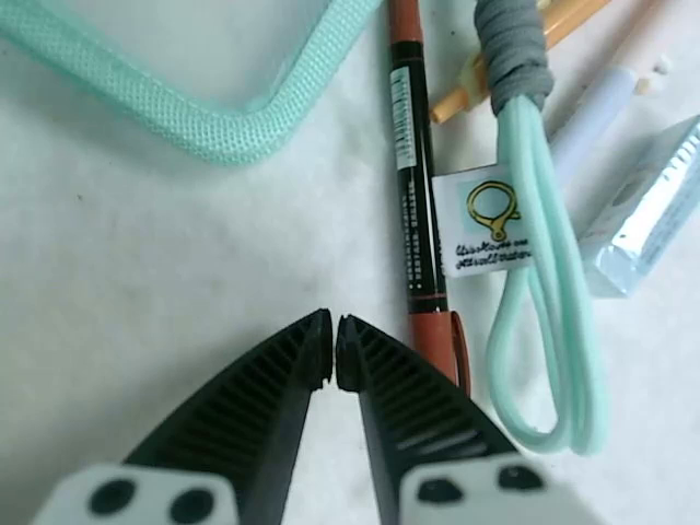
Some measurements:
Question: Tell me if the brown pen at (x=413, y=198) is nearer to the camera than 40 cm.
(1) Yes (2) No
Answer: (1) Yes

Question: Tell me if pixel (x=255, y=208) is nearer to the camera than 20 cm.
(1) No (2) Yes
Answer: (2) Yes

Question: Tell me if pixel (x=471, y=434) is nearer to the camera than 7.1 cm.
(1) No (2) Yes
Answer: (1) No

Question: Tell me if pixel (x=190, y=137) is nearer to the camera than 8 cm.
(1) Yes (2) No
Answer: (2) No

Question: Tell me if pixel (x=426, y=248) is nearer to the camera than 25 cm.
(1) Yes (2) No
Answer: (1) Yes

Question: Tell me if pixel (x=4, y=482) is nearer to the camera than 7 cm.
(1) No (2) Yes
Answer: (1) No

